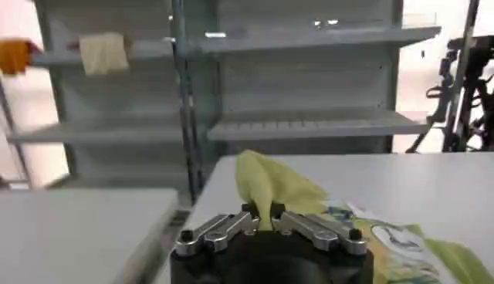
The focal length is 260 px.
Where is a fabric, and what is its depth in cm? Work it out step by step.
Pixel: (102, 46)
Opposite edges: (82, 57), (125, 49)
Apparent size = √((125 - 82)² + (57 - 49)²) = 44 px
Physical size ≈ 18.6 cm
Depth = focal length × physical size / apparent size = 260 × 18.6 / 44 = 109.9 cm
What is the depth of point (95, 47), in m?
1.031
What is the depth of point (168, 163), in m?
1.508
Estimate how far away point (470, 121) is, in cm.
108.4
